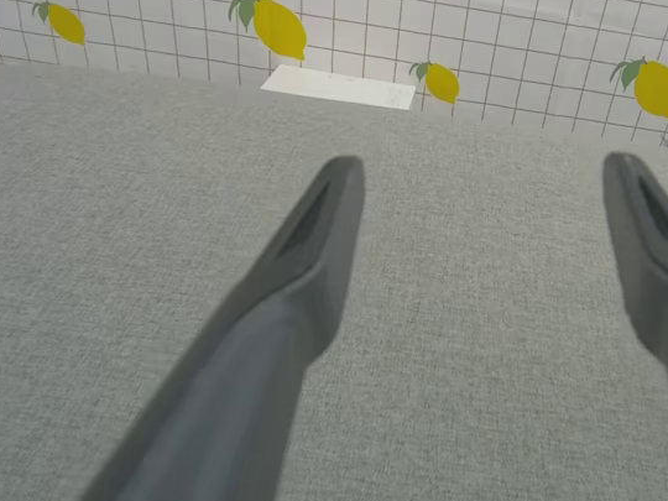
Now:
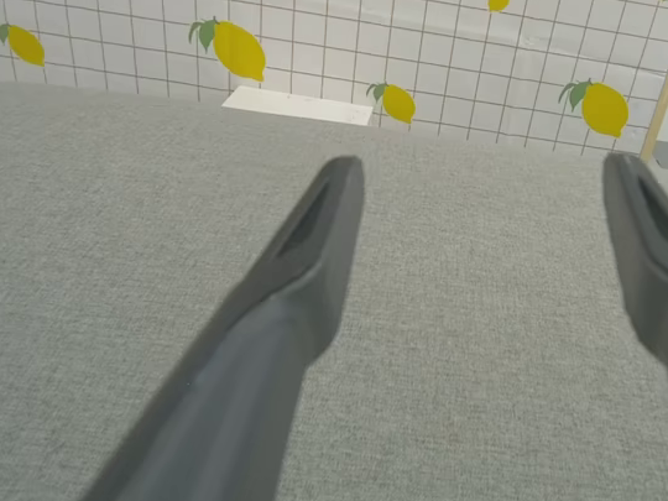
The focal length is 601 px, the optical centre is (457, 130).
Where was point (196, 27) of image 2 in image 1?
[236, 5]
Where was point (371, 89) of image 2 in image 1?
[414, 68]
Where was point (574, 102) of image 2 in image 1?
[626, 81]
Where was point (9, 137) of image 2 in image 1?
[46, 128]
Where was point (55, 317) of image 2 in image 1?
[96, 337]
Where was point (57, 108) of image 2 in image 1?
[96, 94]
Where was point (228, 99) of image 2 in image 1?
[269, 79]
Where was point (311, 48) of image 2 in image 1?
[353, 26]
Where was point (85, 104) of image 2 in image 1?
[125, 90]
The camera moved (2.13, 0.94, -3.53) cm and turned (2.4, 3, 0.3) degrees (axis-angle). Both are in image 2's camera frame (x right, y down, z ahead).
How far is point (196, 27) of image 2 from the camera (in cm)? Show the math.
In image 1: (236, 5)
Lens distortion: small
Without the rotation = (236, 5) rotated by (-2.4, -3, -0.3) degrees = (201, 30)
Disparity in x = 201 - 196 = 5 px, too small to triangulate
Depth by eye ≈ 91.2 cm
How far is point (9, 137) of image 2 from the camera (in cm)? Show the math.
In image 1: (46, 128)
Lens distortion: too large to triangulate
Depth by eye ≈ 36.9 cm
